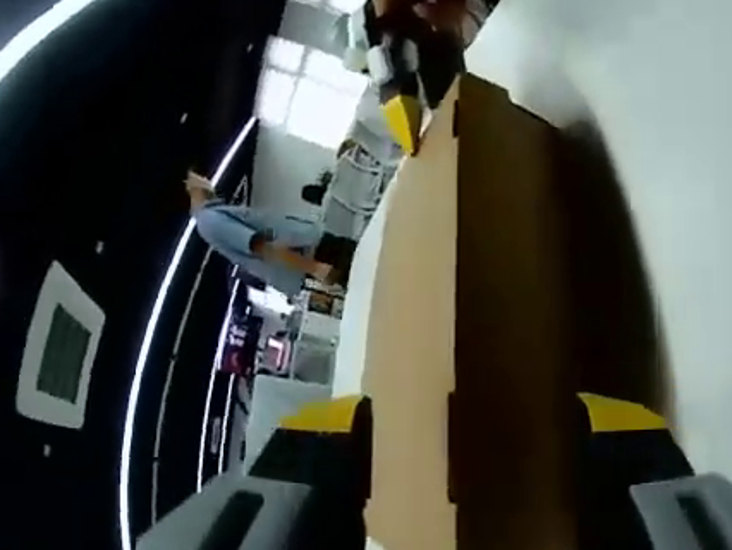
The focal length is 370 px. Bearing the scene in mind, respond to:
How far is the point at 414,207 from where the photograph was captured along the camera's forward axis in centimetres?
24.6

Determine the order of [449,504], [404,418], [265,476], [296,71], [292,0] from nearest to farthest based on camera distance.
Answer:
[265,476] → [449,504] → [404,418] → [292,0] → [296,71]

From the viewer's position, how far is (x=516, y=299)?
0.506 ft

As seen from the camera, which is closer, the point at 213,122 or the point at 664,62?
the point at 664,62

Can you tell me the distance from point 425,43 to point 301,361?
8.283ft

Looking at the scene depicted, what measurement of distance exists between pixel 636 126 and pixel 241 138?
5.94 m

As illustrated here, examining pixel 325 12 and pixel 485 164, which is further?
pixel 325 12

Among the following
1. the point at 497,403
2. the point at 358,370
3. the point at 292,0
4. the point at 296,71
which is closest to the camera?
the point at 497,403

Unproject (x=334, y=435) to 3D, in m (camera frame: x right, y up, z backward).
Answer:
(-0.011, -0.045, -0.097)

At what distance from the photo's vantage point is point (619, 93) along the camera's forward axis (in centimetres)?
18.0

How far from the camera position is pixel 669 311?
4.78 inches

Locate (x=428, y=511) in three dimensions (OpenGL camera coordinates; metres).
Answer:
(0.018, -0.093, -0.120)

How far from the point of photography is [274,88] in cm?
521.5

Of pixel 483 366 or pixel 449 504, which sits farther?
pixel 483 366

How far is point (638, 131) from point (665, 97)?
0.03 m

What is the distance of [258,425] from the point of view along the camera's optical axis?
3.547 feet

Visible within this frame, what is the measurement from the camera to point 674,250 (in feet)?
0.41

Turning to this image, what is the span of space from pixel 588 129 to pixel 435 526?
263 mm

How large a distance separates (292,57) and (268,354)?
418.0 centimetres

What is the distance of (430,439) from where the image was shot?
134mm

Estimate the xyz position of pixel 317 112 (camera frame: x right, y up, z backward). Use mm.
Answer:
(-912, 2579, -5478)

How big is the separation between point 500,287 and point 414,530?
117 mm

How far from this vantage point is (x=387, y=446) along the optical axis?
18.2 cm
